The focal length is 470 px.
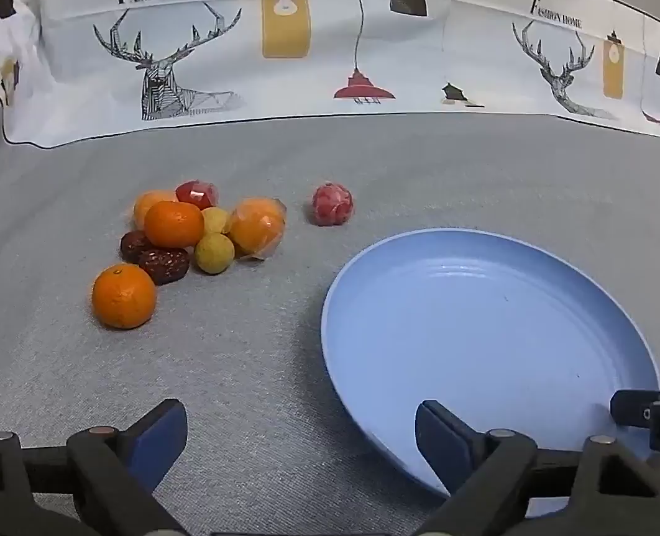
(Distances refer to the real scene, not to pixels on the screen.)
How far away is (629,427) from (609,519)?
0.668 feet

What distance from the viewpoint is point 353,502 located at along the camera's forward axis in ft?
0.648

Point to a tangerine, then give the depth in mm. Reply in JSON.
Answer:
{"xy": [174, 224], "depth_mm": 291}

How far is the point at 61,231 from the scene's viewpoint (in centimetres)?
32.5

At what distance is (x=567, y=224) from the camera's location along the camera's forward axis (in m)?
0.402

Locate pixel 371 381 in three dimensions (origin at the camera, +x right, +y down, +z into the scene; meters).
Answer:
(0.023, 0.061, 0.244)

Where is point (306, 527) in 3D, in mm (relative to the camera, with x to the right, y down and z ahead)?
(-9, 118, 187)

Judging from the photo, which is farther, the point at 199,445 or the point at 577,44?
the point at 577,44

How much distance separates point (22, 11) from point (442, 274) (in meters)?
0.607

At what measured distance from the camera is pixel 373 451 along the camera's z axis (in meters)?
0.219

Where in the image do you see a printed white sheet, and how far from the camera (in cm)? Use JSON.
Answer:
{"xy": [317, 36], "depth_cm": 55.1}

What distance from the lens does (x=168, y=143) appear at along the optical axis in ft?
1.483

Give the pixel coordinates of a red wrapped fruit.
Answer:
(196, 193)

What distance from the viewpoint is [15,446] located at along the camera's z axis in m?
0.076

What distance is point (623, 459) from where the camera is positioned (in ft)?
0.247

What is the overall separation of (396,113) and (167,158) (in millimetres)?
283

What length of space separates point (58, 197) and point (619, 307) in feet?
1.493

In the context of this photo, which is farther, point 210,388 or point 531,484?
point 210,388

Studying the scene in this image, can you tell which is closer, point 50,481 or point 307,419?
point 50,481

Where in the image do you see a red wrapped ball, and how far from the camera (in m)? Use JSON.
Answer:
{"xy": [333, 204], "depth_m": 0.352}

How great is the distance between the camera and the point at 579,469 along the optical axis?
0.075 metres
